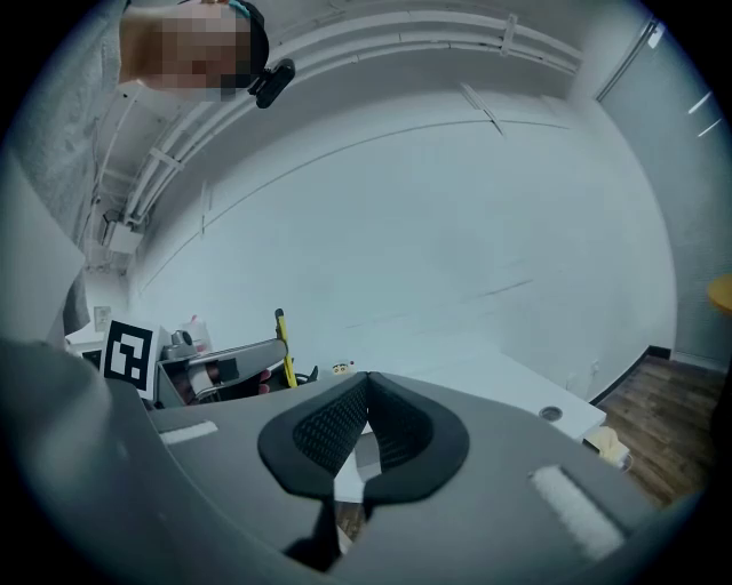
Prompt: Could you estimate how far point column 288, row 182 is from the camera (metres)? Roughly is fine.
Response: Looks like 0.99 m.

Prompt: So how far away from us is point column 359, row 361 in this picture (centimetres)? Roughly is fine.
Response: Its depth is about 86 cm.

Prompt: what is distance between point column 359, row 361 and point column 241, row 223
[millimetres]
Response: Roughly 1235 mm.

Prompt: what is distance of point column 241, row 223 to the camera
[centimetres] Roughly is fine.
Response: 106 cm, roughly.

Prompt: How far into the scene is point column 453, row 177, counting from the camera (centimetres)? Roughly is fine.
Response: I'd estimate 81 cm.

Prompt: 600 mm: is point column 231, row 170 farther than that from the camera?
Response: Yes

